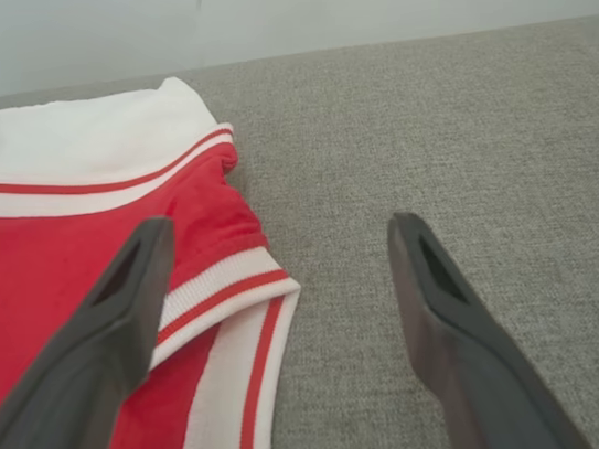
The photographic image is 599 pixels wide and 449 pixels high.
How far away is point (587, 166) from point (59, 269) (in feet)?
0.592

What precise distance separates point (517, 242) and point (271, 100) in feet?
0.461

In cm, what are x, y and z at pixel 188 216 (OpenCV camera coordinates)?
(-3.4, -0.2, 16.3)

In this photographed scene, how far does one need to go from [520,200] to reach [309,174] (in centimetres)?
7.5

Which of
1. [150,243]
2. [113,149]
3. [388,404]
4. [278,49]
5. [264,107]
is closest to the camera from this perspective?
[150,243]

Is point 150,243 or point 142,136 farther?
point 142,136

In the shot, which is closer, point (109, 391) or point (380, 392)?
point (109, 391)

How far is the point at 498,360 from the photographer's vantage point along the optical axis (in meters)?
0.075

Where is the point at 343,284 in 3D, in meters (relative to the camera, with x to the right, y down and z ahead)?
(0.013, 0.018, 0.161)

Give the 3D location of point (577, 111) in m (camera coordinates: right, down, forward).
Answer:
(0.113, -0.046, 0.220)

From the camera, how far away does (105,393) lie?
76 millimetres

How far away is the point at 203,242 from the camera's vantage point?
15.8 centimetres

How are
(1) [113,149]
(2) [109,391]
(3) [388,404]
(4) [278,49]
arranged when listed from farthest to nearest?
(4) [278,49], (1) [113,149], (3) [388,404], (2) [109,391]

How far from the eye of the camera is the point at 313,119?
0.787 ft

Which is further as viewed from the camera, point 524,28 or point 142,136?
point 524,28

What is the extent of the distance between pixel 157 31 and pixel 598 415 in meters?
0.446

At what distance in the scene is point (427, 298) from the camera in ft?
0.280

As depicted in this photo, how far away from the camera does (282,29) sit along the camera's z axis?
0.463 metres

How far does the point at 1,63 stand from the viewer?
0.487 metres

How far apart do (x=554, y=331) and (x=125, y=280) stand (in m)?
0.108

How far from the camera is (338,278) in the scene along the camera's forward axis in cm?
16.3

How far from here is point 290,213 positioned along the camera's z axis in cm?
18.9

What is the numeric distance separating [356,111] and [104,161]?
10.9 centimetres
